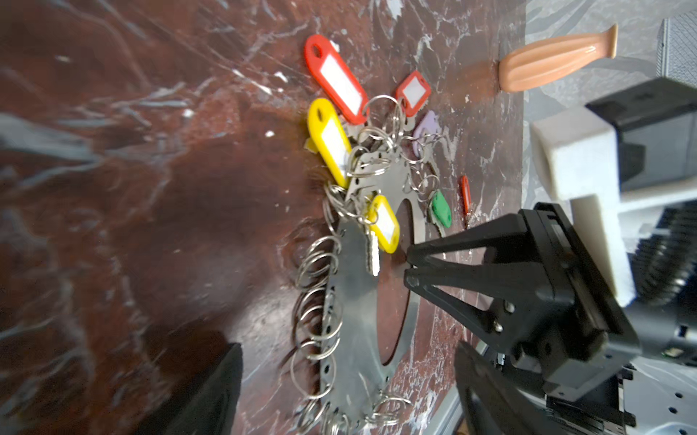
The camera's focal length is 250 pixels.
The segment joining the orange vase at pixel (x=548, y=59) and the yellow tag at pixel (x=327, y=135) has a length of 0.409 m.
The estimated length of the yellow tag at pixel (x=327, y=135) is 0.041 m.
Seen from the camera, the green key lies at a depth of 0.231 m.
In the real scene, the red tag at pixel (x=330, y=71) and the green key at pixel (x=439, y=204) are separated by 0.154 m, point to point.
